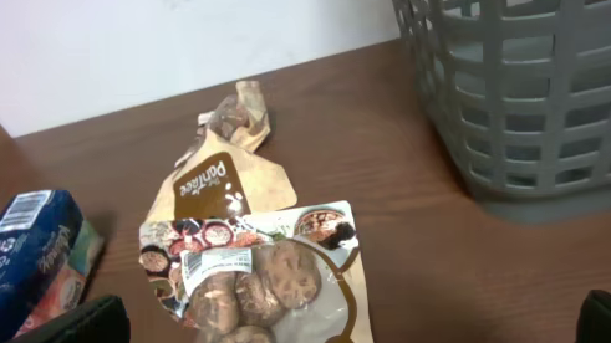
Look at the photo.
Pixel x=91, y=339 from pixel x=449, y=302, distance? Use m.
I get 0.226 metres.
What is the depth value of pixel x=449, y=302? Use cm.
25.6 centimetres.
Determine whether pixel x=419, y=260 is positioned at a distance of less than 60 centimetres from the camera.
Yes
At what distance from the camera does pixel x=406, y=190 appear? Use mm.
Close to 347 millimetres.
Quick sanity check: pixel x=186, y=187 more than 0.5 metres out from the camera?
No
